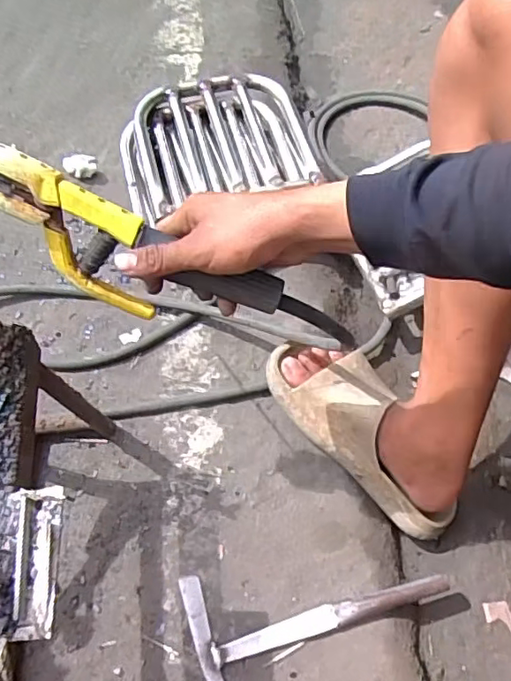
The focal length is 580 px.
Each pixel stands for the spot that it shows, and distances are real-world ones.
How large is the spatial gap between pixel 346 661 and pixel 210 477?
251 mm

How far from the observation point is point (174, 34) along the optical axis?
1113mm

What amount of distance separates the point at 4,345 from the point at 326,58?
3.150ft

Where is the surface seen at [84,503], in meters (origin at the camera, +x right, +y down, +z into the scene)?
(-0.207, 0.198, 0.690)

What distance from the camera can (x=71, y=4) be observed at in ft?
3.811

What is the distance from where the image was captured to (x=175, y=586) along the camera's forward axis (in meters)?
0.647

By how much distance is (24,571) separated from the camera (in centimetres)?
42.2

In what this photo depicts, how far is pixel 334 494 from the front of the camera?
0.707 meters

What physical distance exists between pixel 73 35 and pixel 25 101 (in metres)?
0.197

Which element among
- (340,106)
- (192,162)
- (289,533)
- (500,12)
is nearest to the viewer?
(500,12)

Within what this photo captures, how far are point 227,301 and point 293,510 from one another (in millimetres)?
333

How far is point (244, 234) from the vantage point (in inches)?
16.07

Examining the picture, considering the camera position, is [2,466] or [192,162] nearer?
[2,466]

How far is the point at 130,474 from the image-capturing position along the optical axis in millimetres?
708

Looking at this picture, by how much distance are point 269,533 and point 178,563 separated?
0.111 meters

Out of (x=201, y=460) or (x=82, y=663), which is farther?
(x=201, y=460)

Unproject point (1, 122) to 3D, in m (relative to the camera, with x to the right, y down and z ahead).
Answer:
(-0.441, -0.378, 0.998)

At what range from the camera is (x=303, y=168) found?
865 millimetres

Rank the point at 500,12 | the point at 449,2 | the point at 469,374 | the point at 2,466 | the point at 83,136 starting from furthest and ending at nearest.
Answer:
the point at 449,2, the point at 83,136, the point at 469,374, the point at 2,466, the point at 500,12

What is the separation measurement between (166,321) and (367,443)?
1.070 feet

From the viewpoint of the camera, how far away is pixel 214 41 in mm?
1102

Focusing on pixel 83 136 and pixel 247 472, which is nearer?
pixel 247 472

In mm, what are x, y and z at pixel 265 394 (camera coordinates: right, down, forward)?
(12, 71, 755)
